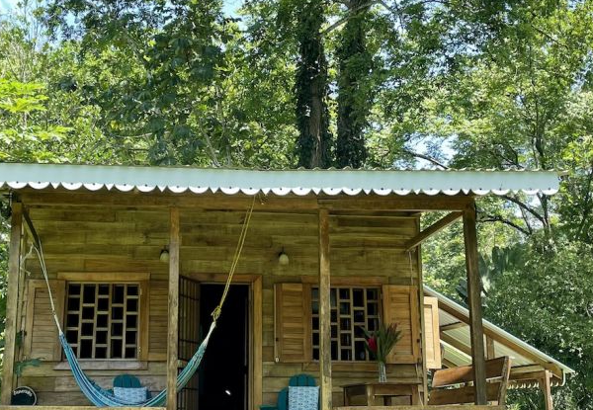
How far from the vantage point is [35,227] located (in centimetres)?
896

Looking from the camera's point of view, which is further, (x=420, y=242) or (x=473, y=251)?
(x=420, y=242)

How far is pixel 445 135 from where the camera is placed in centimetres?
2578

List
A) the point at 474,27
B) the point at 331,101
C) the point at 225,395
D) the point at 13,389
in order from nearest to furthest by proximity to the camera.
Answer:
the point at 13,389
the point at 225,395
the point at 474,27
the point at 331,101

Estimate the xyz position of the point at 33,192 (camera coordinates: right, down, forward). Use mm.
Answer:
(-2499, -123, 8035)

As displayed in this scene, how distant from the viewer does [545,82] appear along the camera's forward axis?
21.4 metres

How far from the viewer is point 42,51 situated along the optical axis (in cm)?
1867

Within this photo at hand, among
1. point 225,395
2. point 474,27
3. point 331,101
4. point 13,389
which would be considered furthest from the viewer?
point 331,101

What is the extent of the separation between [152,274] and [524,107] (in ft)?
54.2

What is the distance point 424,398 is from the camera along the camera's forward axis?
9.11m

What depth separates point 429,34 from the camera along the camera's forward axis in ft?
51.0

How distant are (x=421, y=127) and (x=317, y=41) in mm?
7872

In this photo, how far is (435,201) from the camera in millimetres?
8182

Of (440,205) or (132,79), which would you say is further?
(132,79)

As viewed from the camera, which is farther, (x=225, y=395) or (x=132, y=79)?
(x=132, y=79)

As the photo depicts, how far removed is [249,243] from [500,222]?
19.3 meters

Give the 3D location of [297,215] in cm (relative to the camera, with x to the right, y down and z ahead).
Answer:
(1, 12, 960)

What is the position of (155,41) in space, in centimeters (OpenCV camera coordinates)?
(-263, -306, 1583)

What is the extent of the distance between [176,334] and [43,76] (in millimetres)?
12879

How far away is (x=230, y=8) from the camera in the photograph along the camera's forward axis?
20.4 metres

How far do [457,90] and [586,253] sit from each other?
630 centimetres

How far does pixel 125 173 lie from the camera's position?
22.8 ft

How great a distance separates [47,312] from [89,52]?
1056 centimetres
